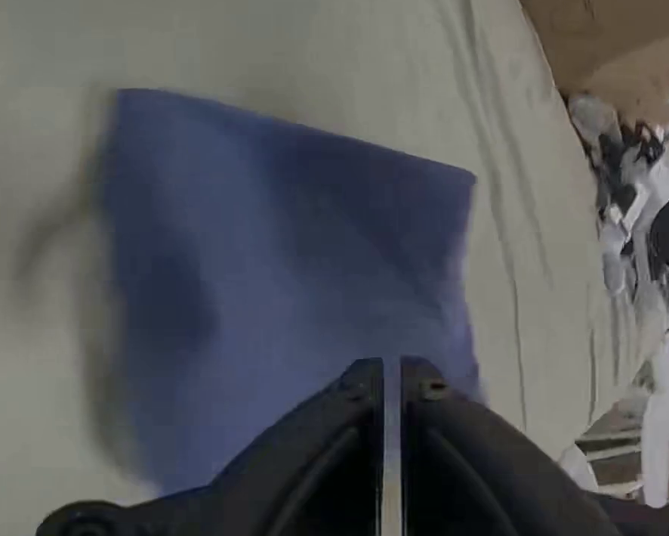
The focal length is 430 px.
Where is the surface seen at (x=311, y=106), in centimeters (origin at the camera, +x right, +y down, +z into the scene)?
(-1.7, -10.5, 26.8)

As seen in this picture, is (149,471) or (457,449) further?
(149,471)

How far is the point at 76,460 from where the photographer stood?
14.2cm

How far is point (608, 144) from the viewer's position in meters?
0.776

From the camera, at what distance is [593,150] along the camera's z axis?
768mm

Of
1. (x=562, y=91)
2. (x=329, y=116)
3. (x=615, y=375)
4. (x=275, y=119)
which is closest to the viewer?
(x=275, y=119)

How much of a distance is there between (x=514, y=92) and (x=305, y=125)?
427mm

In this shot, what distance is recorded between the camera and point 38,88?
15.6cm

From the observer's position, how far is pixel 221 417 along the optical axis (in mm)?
184

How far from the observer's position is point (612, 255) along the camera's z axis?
0.661 metres

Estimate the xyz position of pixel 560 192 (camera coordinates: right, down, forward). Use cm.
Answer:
(33.1, -10.3, 56.5)

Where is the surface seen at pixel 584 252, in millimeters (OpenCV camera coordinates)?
(376, -12, 578)

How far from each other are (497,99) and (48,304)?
51.7cm

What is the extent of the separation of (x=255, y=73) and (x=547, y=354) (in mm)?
383

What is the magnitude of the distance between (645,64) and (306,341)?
912 mm

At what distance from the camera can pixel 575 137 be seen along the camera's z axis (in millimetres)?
733

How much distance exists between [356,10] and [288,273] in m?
0.255

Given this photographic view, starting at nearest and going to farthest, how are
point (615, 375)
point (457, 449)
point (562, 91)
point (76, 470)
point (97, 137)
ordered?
point (457, 449) < point (76, 470) < point (97, 137) < point (615, 375) < point (562, 91)

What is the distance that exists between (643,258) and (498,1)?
1.944 feet

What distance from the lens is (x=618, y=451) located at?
980mm

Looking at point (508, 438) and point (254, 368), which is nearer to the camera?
point (508, 438)

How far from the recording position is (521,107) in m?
0.541

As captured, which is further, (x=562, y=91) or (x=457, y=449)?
(x=562, y=91)
